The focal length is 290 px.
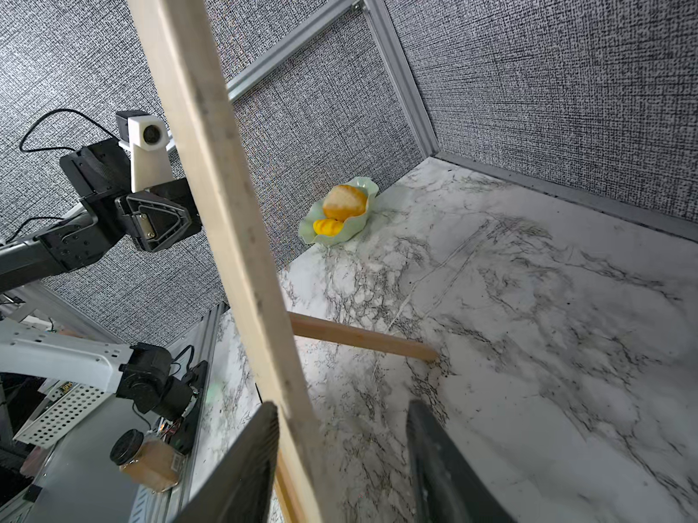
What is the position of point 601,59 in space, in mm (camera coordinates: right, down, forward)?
(274, -204, 318)

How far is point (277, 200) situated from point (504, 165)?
21.49 inches

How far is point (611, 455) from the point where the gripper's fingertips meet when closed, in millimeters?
282

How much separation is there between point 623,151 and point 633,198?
6.1cm

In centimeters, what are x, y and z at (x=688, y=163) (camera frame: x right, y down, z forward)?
(33.9, -9.1, 29.8)

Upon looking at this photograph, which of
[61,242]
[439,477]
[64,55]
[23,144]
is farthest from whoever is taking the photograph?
[23,144]

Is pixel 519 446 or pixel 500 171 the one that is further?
pixel 500 171

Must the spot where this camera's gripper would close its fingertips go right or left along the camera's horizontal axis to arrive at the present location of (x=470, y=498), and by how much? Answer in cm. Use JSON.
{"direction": "right", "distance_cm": 2.6}

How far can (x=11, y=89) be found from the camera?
559 millimetres

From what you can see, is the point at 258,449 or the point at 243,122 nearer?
the point at 258,449

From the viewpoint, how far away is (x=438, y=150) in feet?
2.611

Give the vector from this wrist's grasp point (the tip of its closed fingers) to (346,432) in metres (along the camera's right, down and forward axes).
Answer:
(-0.002, 0.159, 0.290)

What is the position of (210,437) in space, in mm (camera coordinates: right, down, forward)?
(-245, 288, 518)

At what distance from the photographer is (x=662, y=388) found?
0.259m

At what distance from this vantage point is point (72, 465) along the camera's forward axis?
711 mm

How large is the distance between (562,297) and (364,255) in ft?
1.217

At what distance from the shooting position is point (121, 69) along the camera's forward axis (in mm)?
591

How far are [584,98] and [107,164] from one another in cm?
60.3

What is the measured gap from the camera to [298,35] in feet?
2.079

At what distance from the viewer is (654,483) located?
0.227 meters

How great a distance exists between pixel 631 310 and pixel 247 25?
791 mm

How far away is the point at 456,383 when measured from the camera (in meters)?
0.354

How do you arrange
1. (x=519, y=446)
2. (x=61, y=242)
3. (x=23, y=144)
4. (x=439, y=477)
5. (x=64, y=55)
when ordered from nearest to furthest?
(x=439, y=477) → (x=519, y=446) → (x=61, y=242) → (x=64, y=55) → (x=23, y=144)

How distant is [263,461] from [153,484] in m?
0.546

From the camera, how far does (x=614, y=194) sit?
1.288 feet

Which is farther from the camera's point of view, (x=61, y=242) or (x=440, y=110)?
(x=440, y=110)

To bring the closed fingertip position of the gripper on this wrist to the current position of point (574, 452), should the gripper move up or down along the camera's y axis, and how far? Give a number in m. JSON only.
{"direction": "down", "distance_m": 0.105}
